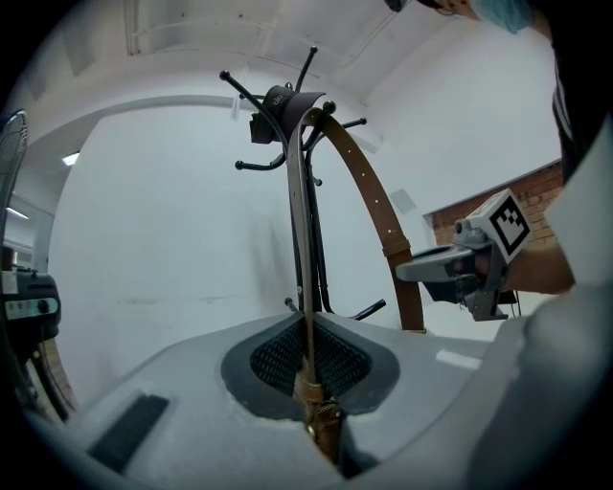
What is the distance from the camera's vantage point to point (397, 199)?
1.09m

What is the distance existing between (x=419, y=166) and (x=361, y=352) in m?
1.56

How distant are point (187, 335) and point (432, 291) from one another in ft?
2.33

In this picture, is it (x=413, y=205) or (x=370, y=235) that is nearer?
(x=370, y=235)

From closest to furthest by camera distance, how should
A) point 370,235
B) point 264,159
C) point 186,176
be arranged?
point 186,176, point 264,159, point 370,235

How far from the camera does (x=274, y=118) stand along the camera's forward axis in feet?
0.80

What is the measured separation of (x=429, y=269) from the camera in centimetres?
14.7

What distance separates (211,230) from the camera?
50.6cm

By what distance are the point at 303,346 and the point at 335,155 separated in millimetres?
1124

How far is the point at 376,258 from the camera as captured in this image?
0.86 m

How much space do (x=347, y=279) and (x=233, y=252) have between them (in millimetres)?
556

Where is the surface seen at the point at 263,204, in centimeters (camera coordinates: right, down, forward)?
(-19.3, -17.7, 62.4)

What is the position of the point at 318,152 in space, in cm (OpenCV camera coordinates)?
(7.7, -60.7, 86.9)

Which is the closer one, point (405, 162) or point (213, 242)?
point (213, 242)

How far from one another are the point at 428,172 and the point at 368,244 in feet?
3.01

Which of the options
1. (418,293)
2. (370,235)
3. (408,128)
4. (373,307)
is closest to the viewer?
(418,293)

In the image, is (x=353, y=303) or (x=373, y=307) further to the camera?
(x=353, y=303)

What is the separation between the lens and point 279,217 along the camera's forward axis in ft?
2.10

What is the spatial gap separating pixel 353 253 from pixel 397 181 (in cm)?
96.8

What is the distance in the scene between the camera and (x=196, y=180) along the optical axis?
51.4 cm

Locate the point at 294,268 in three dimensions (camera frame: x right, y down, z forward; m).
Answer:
(-0.053, 0.107, 0.615)

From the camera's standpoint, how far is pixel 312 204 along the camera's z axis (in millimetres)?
232

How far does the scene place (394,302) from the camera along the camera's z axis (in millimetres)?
845
